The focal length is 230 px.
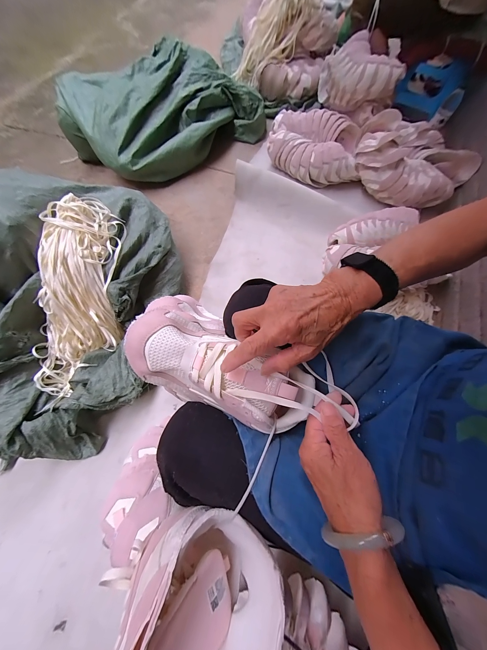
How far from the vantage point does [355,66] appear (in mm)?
987

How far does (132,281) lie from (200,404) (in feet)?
1.59

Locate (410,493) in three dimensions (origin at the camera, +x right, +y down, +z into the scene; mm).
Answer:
(175, 176, 242)

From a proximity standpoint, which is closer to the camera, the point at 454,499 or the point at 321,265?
the point at 454,499

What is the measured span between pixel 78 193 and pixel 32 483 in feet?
2.65

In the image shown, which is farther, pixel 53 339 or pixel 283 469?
pixel 53 339

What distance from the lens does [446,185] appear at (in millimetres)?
921

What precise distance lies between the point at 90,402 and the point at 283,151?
1176 mm

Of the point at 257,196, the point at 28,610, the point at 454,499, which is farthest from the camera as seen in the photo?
the point at 257,196

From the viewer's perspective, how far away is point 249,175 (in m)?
0.93

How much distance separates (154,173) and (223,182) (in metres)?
0.29

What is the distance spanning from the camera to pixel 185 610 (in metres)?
0.23

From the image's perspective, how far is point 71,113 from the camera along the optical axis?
0.93 m

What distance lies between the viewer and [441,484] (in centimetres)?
21.6

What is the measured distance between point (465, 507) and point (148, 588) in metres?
0.29

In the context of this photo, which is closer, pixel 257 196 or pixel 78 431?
pixel 78 431

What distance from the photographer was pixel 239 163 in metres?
0.92

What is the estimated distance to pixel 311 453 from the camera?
222 mm

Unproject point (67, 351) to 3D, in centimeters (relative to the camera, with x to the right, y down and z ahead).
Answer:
(-50.2, 7.7, 66.3)

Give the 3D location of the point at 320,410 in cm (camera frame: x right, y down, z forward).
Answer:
(8.4, 9.3, 25.2)

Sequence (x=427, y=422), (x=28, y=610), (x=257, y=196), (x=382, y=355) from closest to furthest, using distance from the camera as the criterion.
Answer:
(x=427, y=422)
(x=382, y=355)
(x=28, y=610)
(x=257, y=196)

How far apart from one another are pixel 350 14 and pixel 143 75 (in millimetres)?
968

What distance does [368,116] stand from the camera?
1.05 metres
